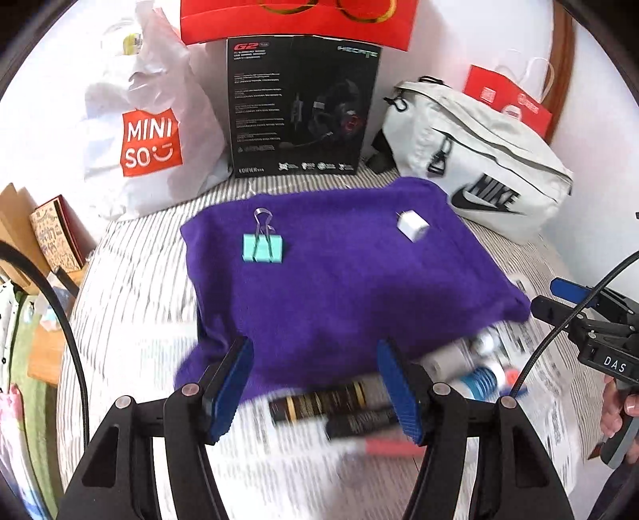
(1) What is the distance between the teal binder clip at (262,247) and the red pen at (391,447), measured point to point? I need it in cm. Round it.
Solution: approx. 22 centimetres
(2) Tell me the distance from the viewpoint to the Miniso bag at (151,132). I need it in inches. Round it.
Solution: approx. 8 inches
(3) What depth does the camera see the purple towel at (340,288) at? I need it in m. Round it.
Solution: approx. 0.25 metres
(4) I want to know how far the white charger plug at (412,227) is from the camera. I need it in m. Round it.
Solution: approx. 0.29 metres
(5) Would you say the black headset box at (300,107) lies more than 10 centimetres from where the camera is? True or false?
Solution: true
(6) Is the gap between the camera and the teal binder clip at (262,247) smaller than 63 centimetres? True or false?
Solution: true
